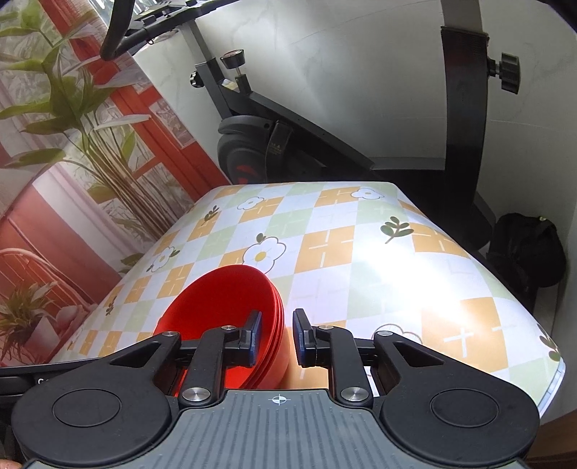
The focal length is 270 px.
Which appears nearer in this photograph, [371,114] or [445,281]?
[445,281]

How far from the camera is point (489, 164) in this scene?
19.96 inches

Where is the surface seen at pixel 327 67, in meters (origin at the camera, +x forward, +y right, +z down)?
(0.638, 0.145, -0.531)

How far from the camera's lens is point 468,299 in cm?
14.6

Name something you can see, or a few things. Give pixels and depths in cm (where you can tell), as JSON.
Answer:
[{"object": "exercise bike", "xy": [260, 144], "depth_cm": 63.8}, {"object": "black bag", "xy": [527, 249]}]

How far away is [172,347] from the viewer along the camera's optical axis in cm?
8.1

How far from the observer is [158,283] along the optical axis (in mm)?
382

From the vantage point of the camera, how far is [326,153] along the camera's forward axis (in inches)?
21.13

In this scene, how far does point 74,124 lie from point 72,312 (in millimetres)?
494

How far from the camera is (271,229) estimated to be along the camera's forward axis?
32.3 centimetres

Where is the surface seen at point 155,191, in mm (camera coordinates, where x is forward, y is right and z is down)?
(617, -303, -151)

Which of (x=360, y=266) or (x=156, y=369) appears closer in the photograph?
(x=156, y=369)

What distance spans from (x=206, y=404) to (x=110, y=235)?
67.4 cm

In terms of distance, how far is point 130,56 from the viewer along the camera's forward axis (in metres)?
0.47

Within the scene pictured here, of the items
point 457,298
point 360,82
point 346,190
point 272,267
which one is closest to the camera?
point 457,298

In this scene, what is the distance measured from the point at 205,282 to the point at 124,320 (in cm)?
27.2

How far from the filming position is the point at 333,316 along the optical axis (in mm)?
196

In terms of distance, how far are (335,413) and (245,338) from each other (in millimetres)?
55
